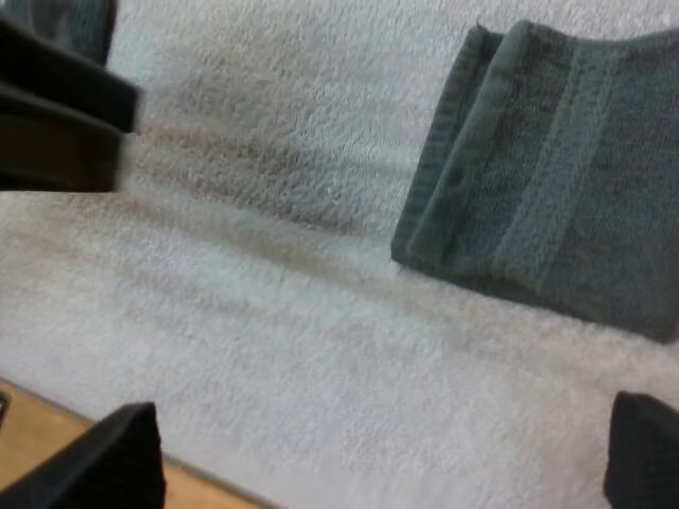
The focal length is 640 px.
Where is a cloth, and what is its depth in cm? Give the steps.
Location: (543, 204)
Edge pixels: (534, 303), (551, 30)
Size in the image = √((551 - 534)² + (303 - 30)²) = 274 px
Physical size ≈ 15.0 cm
Distance = focal length · physical size / size in the image = 640 · 15.0 / 274 = 35.0 cm
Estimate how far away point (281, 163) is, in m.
0.431
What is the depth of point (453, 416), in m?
0.343
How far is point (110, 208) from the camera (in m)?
0.501
